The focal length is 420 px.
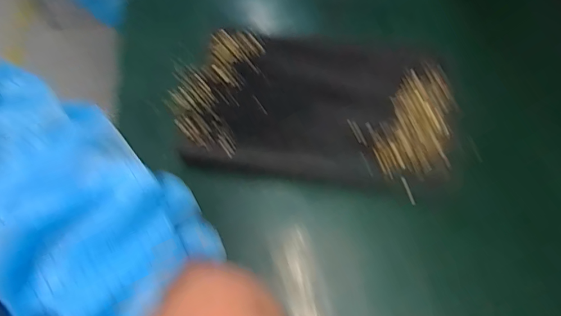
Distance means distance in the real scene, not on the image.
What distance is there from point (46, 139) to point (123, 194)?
0.216 ft

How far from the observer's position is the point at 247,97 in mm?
407

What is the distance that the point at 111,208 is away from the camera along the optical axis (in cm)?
20.1

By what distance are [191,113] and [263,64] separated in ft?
0.30

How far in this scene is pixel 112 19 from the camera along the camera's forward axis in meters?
0.83

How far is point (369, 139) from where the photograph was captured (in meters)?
0.38

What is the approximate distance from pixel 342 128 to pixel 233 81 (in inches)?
4.68

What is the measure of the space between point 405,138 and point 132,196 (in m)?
0.25

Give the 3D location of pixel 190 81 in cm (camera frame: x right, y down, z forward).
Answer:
(-8.5, -7.3, 40.3)

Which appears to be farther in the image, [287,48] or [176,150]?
[287,48]

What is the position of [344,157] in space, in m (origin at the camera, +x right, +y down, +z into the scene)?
(0.056, -0.001, 0.374)

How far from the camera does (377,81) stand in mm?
394

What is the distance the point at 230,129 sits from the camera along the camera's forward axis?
39.0 centimetres

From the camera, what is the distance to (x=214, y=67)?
1.359ft

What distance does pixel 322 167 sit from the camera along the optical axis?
37.5 centimetres

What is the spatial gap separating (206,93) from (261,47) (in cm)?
8.5

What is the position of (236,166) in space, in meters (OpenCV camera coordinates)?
(-0.039, 0.008, 0.376)

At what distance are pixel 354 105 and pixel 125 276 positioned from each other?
264 millimetres

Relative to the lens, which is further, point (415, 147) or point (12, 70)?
point (415, 147)

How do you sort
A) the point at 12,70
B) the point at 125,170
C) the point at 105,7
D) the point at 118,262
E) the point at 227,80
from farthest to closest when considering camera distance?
the point at 105,7, the point at 227,80, the point at 12,70, the point at 125,170, the point at 118,262

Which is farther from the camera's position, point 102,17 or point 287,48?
point 102,17

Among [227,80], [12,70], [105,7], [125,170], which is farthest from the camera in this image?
[105,7]

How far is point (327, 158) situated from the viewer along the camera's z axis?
373mm
